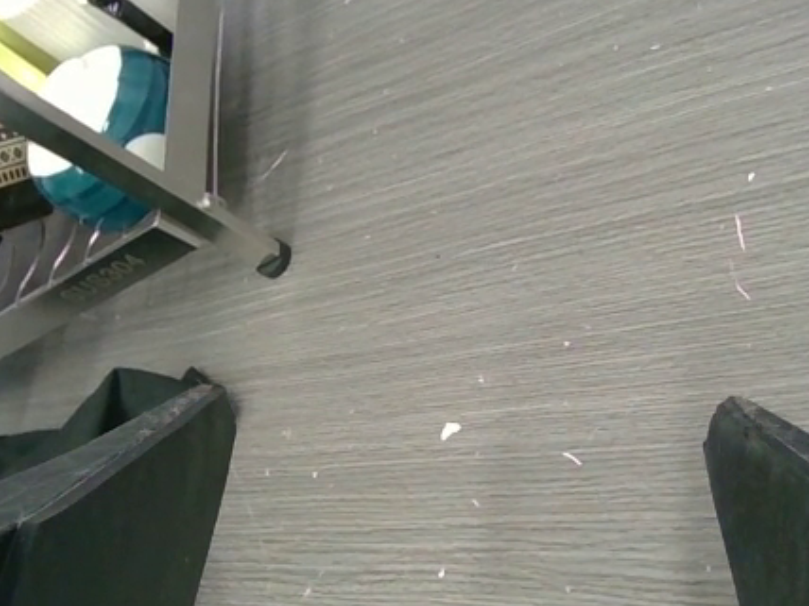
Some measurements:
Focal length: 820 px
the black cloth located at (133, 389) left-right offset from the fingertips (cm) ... 18.6 to the left
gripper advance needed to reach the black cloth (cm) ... 17.2
